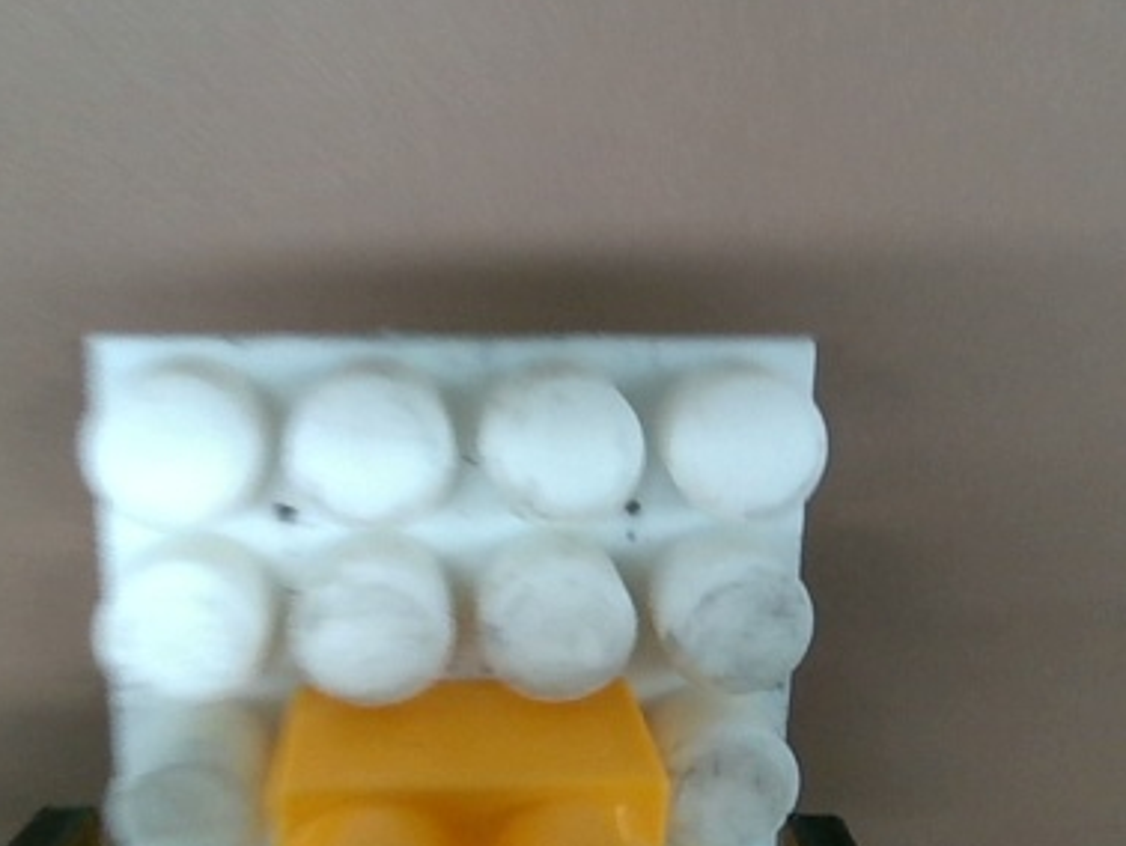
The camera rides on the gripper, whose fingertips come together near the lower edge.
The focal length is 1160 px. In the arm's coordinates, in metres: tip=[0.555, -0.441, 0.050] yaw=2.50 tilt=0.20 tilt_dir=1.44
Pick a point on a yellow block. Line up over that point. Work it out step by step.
Yellow block: at (460, 820)
Going straight down, the gripper lands at: (446, 839)
Gap right in the image ≈ 0.002 m
Gap up in the image ≈ 0.003 m
Image right, in the arm's axes = (cos(yaw), sin(yaw)) = (cos(2.50), sin(2.50)) = (-0.801, 0.598)
Image up, in the arm's axes = (-sin(yaw), cos(yaw)) = (-0.598, -0.801)
Move = gap right × image right + gap up × image up = 0.002 × (-0.801, 0.598) + 0.003 × (-0.598, -0.801) = (-0.003, -0.001) m
New position = tip + move = (0.555, -0.441) + (-0.003, -0.001) = (0.552, -0.442) m
Length of the move = √((-0.003)² + (-0.001)²) = 0.003 m
Lined up before moving (within 0.02 m)? 0.003 < 0.02, so yes
